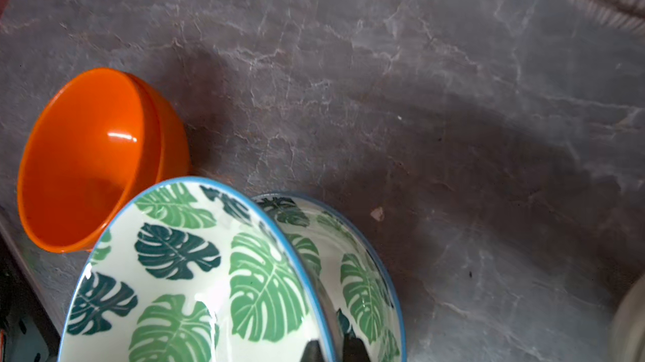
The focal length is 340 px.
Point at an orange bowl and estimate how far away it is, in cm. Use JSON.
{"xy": [90, 161], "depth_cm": 25.7}
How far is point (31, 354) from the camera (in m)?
0.300
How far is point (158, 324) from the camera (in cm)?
14.8
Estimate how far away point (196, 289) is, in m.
0.154
